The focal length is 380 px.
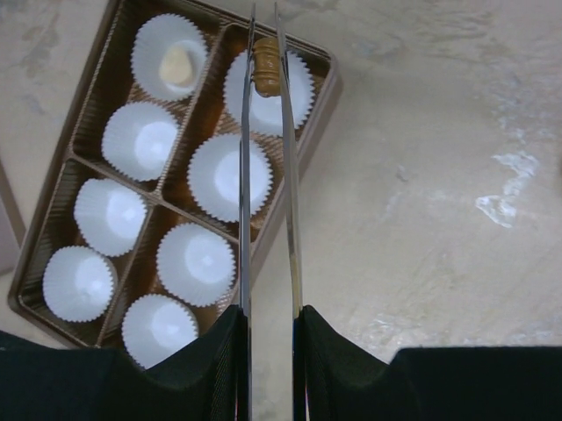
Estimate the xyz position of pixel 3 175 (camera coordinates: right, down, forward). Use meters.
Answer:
(-0.306, -0.038, 0.414)

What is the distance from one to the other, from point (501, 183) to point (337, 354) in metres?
0.275

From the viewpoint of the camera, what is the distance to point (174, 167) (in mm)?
321

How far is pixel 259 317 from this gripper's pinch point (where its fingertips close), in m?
0.220

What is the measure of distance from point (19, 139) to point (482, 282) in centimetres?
47.9

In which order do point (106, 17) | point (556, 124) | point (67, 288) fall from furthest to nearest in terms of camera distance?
point (67, 288)
point (106, 17)
point (556, 124)

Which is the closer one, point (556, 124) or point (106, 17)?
point (556, 124)

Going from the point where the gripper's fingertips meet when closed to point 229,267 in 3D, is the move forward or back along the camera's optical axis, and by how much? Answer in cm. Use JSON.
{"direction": "forward", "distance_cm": 18.2}

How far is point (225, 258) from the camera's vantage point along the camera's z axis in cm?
33.0

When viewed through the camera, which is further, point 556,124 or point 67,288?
point 67,288

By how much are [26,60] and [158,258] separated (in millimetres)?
266

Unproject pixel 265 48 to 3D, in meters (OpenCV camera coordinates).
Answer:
(-0.007, -0.071, 0.168)

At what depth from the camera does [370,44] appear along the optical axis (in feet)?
1.051

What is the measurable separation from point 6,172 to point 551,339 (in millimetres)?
551

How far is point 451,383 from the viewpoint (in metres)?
0.033

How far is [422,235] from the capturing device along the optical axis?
0.318 meters

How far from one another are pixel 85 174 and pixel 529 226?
38.7 cm

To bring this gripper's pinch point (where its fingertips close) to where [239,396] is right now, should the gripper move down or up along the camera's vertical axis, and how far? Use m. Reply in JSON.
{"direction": "down", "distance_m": 0.018}

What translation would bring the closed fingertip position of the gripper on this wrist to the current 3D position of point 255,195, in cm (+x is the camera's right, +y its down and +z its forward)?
(-1.8, -5.1, 17.7)

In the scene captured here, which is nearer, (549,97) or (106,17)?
(549,97)

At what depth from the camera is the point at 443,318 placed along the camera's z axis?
0.318 metres

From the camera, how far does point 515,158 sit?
0.300 m

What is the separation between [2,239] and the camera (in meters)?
0.420

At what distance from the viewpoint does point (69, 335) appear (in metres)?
0.348

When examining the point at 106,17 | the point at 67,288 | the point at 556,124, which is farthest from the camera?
the point at 67,288

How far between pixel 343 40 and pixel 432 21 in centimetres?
7.1

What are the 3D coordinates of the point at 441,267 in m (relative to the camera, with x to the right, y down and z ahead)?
(0.133, 0.047, 0.317)
